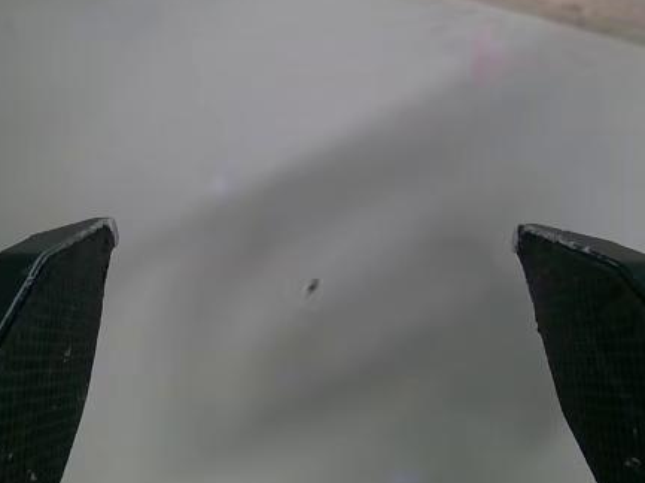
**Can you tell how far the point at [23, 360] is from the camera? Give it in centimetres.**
The camera is 6.5 centimetres from the point at [23, 360].

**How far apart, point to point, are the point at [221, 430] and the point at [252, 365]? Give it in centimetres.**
Roughly 1.8 centimetres.

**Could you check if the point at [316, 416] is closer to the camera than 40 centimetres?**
yes

